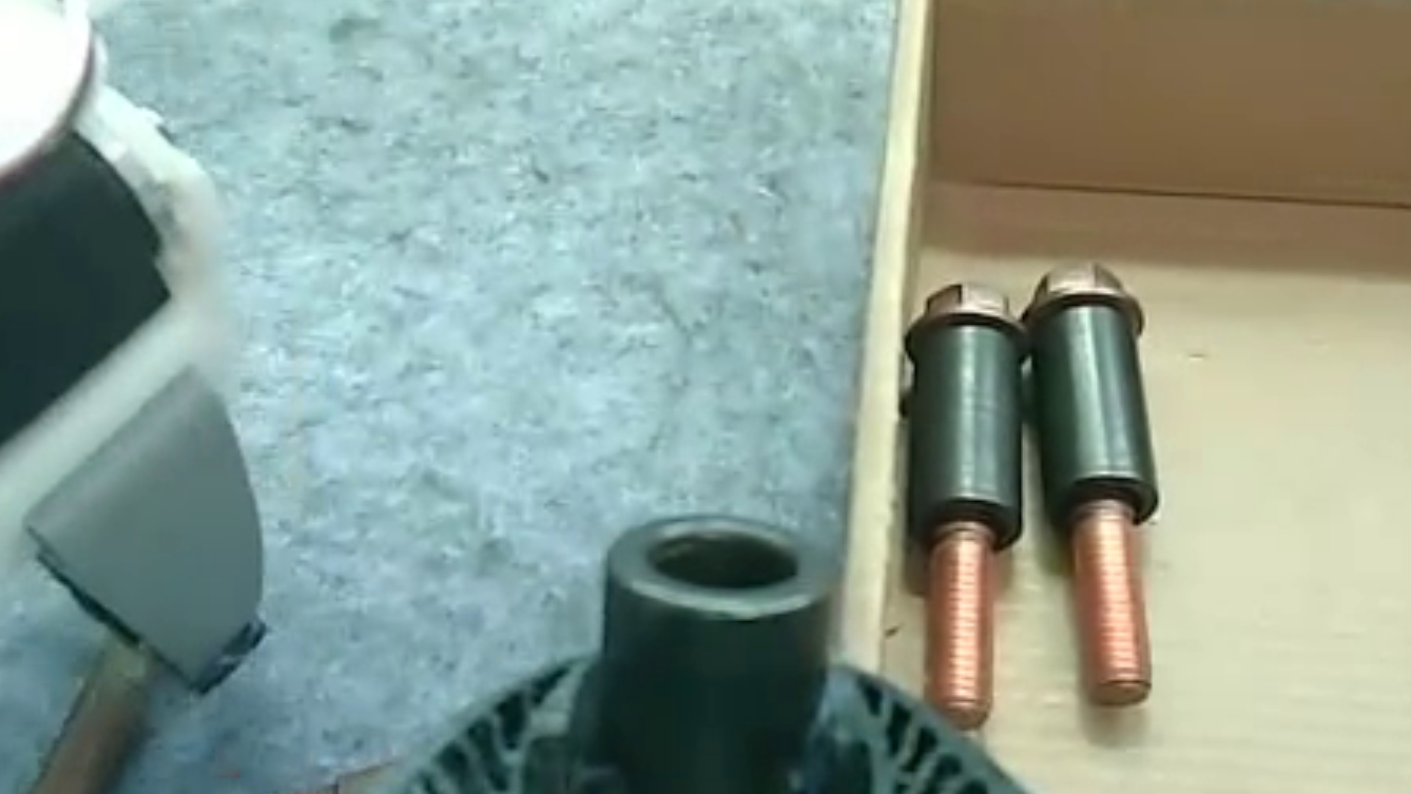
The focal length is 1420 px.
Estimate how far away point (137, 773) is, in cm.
20.8
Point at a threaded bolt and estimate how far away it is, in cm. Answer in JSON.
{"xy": [102, 725], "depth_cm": 20.3}
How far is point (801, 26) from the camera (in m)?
0.310
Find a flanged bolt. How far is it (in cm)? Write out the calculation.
Position in the image: (1096, 441)
Endpoints: (1045, 491), (1155, 481)
Span in pixels = √((1155 − 1045)² + (491 − 481)²) = 110 px
Actual span ≈ 1.7 cm
Depth = focal length × actual span ÷ span in pixels = 1420 × 1.7 ÷ 110 = 21.9 cm
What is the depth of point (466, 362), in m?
0.253
